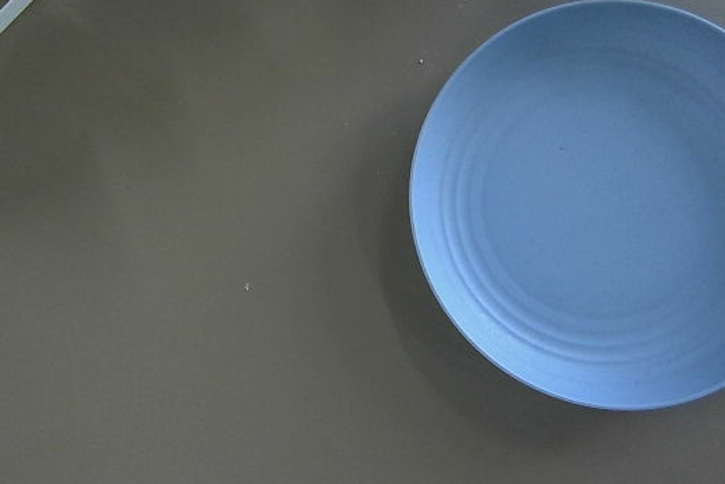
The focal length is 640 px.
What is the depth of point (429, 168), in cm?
37.2
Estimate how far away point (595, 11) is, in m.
0.36
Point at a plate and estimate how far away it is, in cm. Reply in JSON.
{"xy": [603, 205], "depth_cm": 37.7}
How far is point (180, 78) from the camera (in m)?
0.40
